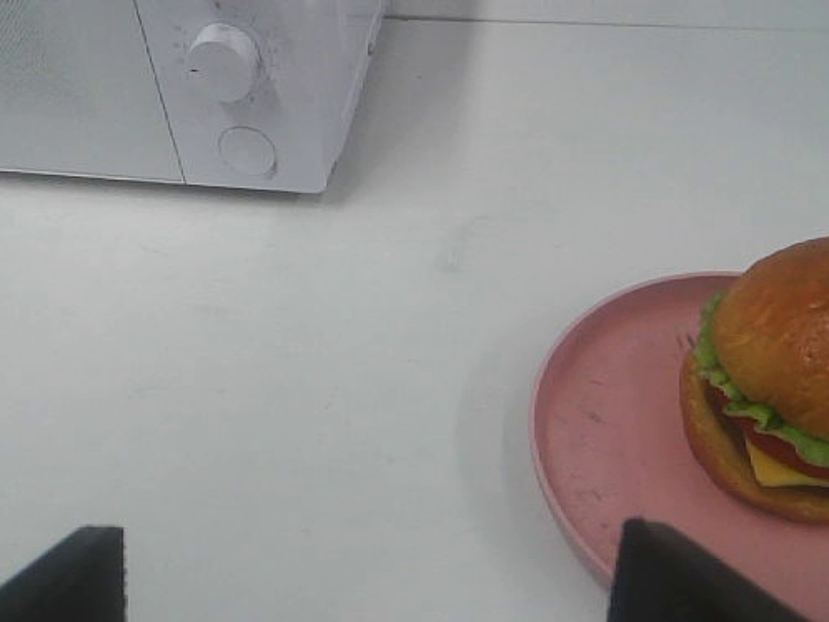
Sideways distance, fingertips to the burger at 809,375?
16.8 centimetres to the right.
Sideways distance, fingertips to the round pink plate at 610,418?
12.5 centimetres to the right.
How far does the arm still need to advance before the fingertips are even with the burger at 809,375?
Something like 18.6 centimetres.
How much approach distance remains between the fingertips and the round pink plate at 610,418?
27.2 centimetres in the pointing direction.
